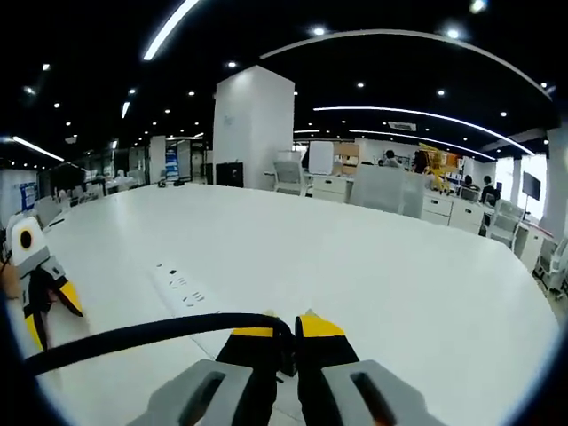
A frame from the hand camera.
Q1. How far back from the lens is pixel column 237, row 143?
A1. 262.9cm

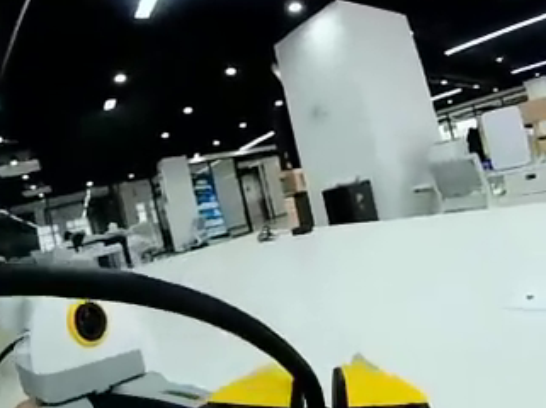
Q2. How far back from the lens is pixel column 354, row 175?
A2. 303.2cm

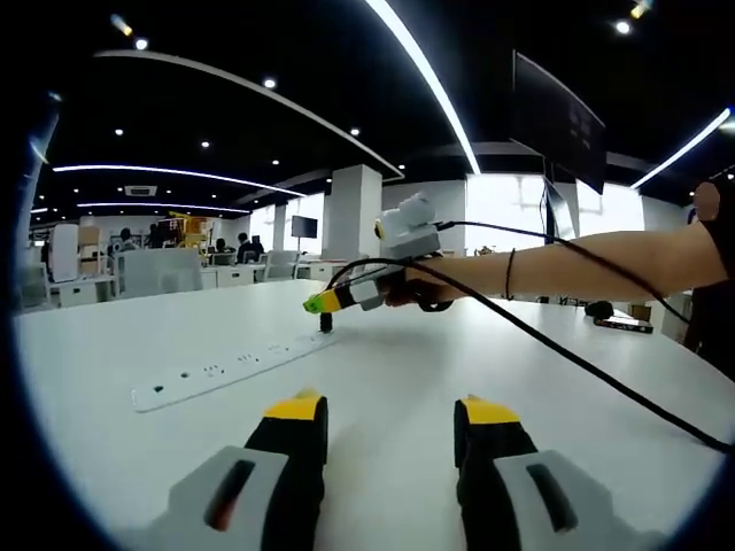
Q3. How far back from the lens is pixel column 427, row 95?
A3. 231.9cm

